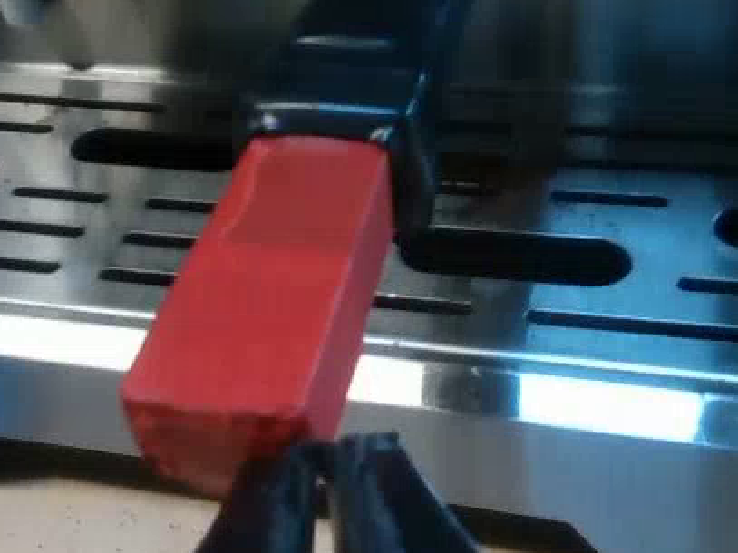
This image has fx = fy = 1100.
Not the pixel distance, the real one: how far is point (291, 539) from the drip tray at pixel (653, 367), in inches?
6.5 inches
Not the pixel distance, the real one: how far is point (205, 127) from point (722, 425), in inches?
6.9 inches
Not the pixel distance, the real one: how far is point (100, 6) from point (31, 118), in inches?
1.7 inches
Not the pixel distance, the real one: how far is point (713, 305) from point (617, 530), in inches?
2.2 inches
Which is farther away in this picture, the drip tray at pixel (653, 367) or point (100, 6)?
point (100, 6)
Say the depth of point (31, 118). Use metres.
0.346 metres
